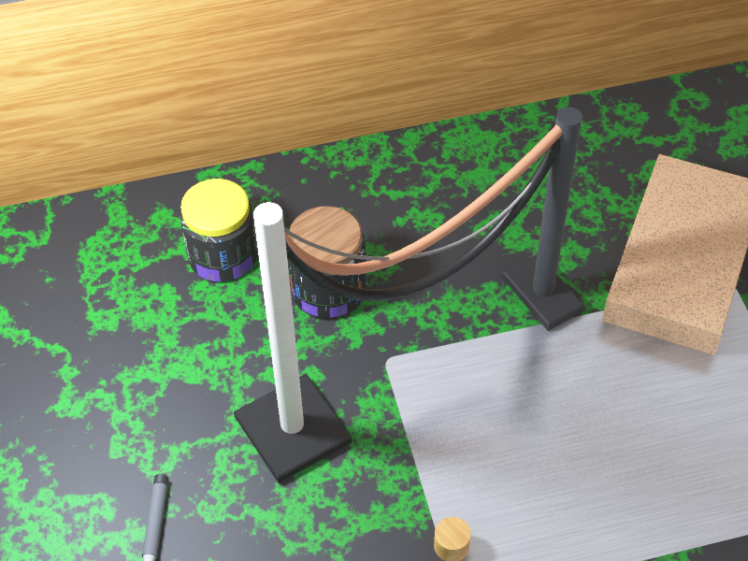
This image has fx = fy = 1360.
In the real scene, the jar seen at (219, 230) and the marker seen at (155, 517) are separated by 0.33 m, point to point.
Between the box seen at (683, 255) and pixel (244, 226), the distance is 0.51 m.
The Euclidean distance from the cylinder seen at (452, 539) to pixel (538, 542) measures 0.10 m.
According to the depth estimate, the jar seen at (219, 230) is 1.54 m from the camera.
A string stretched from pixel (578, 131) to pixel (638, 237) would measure 0.28 m.
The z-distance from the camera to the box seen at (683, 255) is 1.58 m.
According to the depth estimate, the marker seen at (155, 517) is 1.42 m from the camera.
